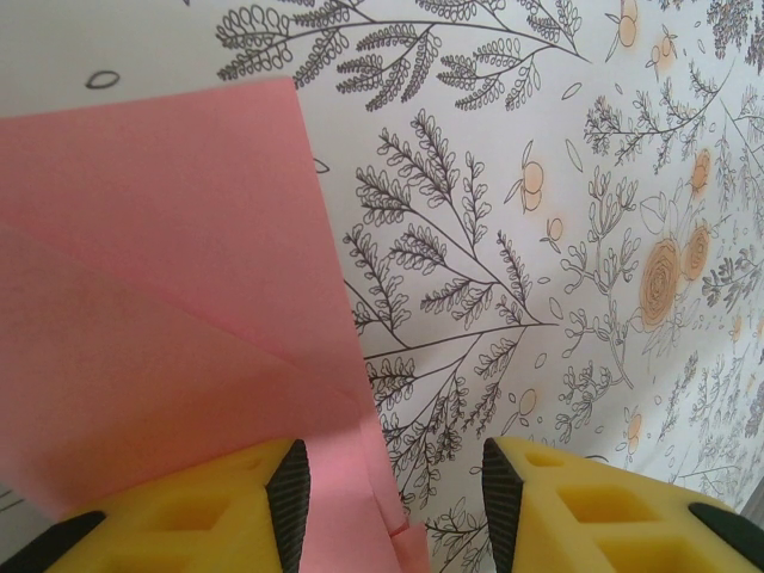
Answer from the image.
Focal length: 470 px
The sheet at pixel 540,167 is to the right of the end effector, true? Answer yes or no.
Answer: yes
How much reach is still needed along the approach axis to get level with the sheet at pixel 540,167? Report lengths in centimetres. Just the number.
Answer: 6.4
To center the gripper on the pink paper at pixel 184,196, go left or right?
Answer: left
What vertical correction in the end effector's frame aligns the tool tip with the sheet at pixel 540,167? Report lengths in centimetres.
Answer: up: 4.5
